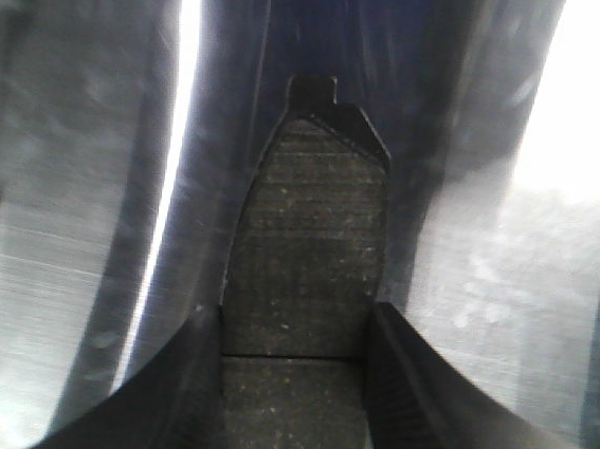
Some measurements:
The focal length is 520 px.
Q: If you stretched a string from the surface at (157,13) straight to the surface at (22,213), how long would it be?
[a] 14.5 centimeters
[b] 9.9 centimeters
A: b
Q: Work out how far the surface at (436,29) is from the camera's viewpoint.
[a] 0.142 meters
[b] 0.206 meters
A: b
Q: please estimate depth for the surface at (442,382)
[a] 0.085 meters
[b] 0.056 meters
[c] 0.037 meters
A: a
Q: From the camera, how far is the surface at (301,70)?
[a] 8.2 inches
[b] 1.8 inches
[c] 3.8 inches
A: a
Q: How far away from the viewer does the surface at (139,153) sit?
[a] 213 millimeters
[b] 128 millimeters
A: a
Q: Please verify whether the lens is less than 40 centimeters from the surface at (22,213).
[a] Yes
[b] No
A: a
